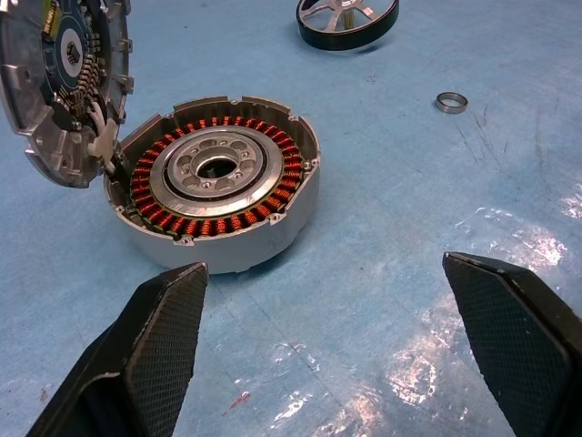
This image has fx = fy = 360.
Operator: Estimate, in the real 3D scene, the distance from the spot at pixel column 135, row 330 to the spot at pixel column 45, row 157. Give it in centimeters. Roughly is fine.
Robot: approximately 7 centimeters
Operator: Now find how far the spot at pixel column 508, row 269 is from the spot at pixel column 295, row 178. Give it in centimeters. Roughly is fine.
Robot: approximately 9 centimeters
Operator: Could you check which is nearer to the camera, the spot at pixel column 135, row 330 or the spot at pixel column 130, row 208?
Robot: the spot at pixel column 135, row 330
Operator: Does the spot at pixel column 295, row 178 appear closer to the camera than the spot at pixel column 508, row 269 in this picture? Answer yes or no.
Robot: no
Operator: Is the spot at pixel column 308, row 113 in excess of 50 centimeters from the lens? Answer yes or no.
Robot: no
